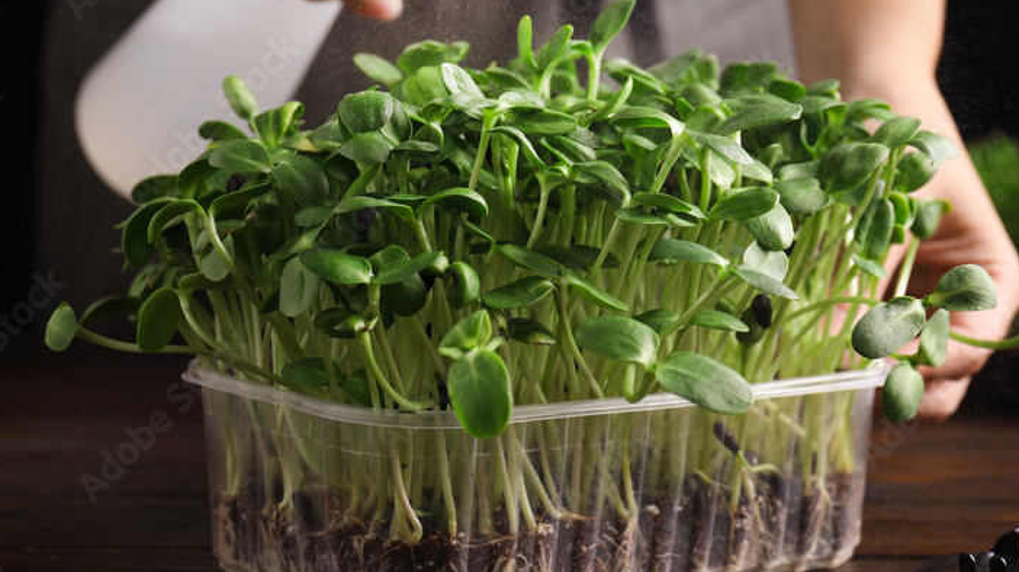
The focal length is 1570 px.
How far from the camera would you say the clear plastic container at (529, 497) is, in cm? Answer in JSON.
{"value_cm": 40.5}
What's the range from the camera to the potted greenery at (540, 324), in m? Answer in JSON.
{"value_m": 0.384}
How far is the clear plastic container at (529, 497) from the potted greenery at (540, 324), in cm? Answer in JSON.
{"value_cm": 5.1}
